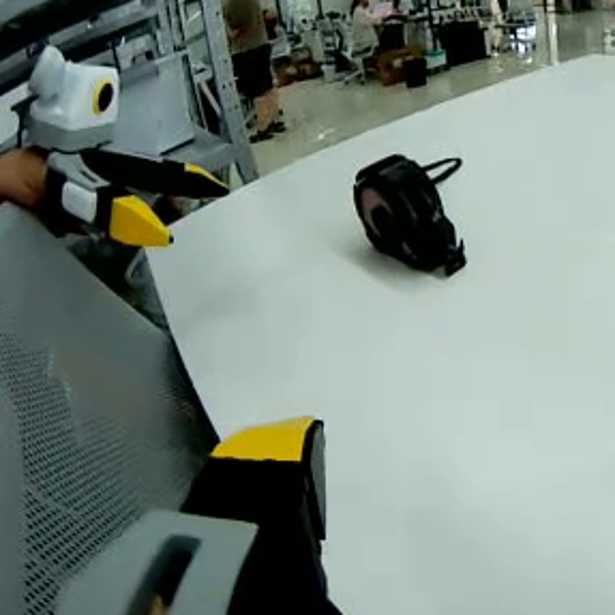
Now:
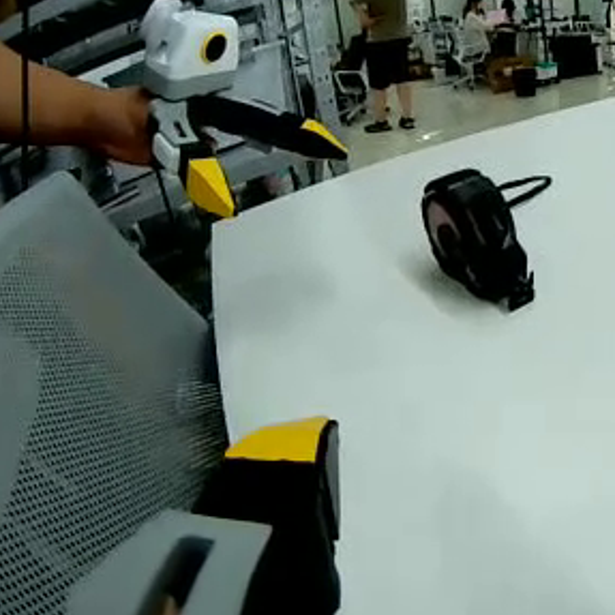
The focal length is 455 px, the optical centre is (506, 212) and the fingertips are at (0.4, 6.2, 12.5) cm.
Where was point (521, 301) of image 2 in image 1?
[455, 266]
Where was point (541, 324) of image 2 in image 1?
[476, 293]
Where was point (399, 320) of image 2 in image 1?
[346, 298]
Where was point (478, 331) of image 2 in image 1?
[419, 301]
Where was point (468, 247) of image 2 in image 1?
[402, 224]
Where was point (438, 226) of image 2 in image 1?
[371, 208]
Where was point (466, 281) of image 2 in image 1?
[401, 256]
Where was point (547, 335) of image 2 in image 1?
[483, 303]
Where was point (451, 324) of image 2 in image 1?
[392, 297]
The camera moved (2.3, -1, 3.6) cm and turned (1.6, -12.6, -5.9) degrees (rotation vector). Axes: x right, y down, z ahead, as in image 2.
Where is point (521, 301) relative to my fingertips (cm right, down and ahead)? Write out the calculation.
Same point in image 1: (455, 266)
Lens distortion: small
With the camera's turn undone = (455, 266) rotated by (-1.6, 12.6, 5.9) degrees = (549, 278)
Shift in x = 549 − 521 = 28 px
Pixels from centre = 549 − 506 = 43 px
Depth = (focal length × move right − pixels from centre × move ahead) / shift = (455 × 2.3 − 43 × 3.6) / 28 = (1046.5 − 154.8) / 28 = 891.7 / 28 = 31.8 cm
Right of the camera = (x − centre x) × depth / focal length = (521 − 506) × 31.8 / 455 = 1.0 cm
Down from the camera = (y − centre y) × depth / focal length = (301 − 212) × 31.8 / 455 = 6.2 cm
From the fingertips = (right, down, depth) − fingertips = (1.0, 6.2, 31.8) − (0.4, 6.2, 12.5) = (0.6, 0.0, 19.3) cm
Is that point where the fingertips would close? no
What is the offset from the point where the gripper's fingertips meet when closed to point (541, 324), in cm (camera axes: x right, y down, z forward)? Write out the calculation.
Same point in image 1: (476, 293)
Lens distortion: small
With the camera's turn undone = (476, 293) rotated by (-1.6, 12.6, 5.9) degrees = (568, 309)
Shift in x = 568 − 541 = 27 px
Pixels from centre = 568 − 506 = 62 px
Depth = (focal length × move right − pixels from centre × move ahead) / shift = (455 × 2.3 − 62 × 3.6) / 27 = (1046.5 − 223.2) / 27 = 823.3 / 27 = 30.5 cm
Right of the camera ≈ 2.4 cm
Down from the camera ≈ 7.7 cm
From the fingertips = (right, down, depth) − fingertips = (2.4, 7.7, 30.5) − (0.4, 6.2, 12.5) = (2.0, 1.5, 18.0) cm
Is that point where the fingertips would close? no
